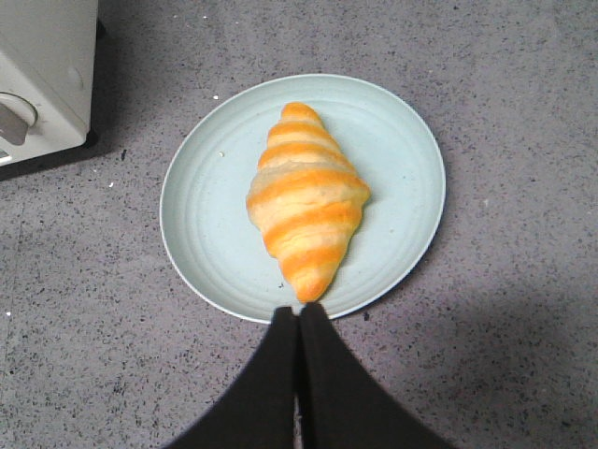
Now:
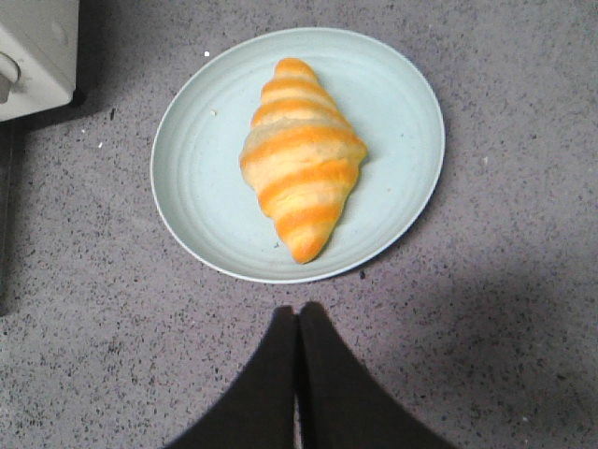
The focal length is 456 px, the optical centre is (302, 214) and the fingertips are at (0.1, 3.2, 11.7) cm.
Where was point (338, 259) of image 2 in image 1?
[342, 300]
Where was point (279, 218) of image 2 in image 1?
[284, 259]
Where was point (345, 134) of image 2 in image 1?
[348, 177]
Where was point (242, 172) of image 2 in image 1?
[248, 213]
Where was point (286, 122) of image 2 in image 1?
[292, 165]
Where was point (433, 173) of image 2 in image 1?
[434, 215]
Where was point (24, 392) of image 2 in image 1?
[28, 433]
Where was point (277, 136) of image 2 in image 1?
[282, 178]
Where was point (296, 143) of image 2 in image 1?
[301, 186]
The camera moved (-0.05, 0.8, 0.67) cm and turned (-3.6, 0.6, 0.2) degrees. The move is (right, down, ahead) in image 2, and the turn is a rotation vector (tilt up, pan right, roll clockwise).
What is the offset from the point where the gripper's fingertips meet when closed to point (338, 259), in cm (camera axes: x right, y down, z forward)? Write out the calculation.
Same point in image 1: (342, 300)
Lens distortion: small
Corrected for the turn = (342, 300) rotated by (3.6, -0.6, -0.2) degrees = (337, 270)
Parallax in y = 270 - 259 = 11 px
Pixels from centre = 270 - 214 = 56 px
Depth = (focal length · move down - pixels from centre · move ahead) / parallax = (456 · 0.8 - 56 · 0.67) / 11 = (364.8 - 37.52) / 11 = 327.28 / 11 = 29.8 cm
Right of the camera = (x - centre x) · depth / focal length = (338 - 302) · 29.8 / 456 = 2.4 cm
Down from the camera = (y - centre y) · depth / focal length = (259 - 214) · 29.8 / 456 = 2.9 cm
Offset = (right, down, depth) - fingertips = (2.4, 2.9, 29.8) - (0.1, 3.2, 11.7) = (2.3, -0.3, 18.1) cm
Between the fingers? no
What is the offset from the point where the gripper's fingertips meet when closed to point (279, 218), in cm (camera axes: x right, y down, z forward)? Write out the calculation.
Same point in image 1: (284, 259)
Lens distortion: small
Corrected for the turn = (284, 259) rotated by (3.6, -0.6, -0.2) degrees = (279, 230)
Parallax in y = 230 - 218 = 12 px
Pixels from centre = 230 - 214 = 16 px
Depth = (focal length · move down - pixels from centre · move ahead) / parallax = (456 · 0.8 - 16 · 0.67) / 12 = (364.8 - 10.72) / 12 = 354.08 / 12 = 29.5 cm
Right of the camera = (x - centre x) · depth / focal length = (279 - 302) · 29.5 / 456 = -1.5 cm
Down from the camera = (y - centre y) · depth / focal length = (218 - 214) · 29.5 / 456 = 0.3 cm
Offset = (right, down, depth) - fingertips = (-1.5, 0.3, 29.5) - (0.1, 3.2, 11.7) = (-1.6, -2.9, 17.8) cm
Between the fingers? no
